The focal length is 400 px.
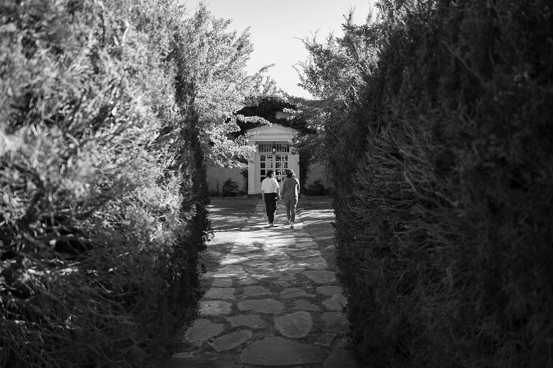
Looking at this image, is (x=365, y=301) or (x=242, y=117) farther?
(x=242, y=117)

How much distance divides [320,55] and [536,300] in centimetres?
998

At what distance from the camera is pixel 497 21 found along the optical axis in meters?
1.61

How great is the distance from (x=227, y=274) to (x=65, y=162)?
5.09m

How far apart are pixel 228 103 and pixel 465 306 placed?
9.73 meters

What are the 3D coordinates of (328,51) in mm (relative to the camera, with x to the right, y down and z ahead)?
(1352, -3444, 10422)

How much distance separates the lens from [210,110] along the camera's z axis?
9867mm

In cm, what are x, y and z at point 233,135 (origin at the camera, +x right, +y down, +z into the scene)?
(-253, -291, 2394)

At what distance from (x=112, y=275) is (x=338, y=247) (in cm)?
288

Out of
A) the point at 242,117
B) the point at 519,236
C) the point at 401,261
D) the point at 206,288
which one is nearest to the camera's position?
the point at 519,236

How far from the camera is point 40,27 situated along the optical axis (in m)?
1.74

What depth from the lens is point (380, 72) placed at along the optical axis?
3.29 meters

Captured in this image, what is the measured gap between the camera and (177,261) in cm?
326

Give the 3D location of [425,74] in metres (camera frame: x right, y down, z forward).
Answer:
(0.85, -0.62, 2.28)

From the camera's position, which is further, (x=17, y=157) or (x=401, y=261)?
(x=401, y=261)

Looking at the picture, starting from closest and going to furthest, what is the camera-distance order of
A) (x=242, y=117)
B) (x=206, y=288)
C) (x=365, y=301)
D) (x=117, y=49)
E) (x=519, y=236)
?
(x=519, y=236)
(x=117, y=49)
(x=365, y=301)
(x=206, y=288)
(x=242, y=117)

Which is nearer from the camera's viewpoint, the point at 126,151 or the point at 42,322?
the point at 42,322

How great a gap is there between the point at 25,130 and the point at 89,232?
0.66m

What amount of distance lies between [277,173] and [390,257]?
70.0 feet

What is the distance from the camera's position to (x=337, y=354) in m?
3.90

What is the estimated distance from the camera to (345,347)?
4035 millimetres

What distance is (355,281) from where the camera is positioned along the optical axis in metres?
3.70

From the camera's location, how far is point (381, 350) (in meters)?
3.21
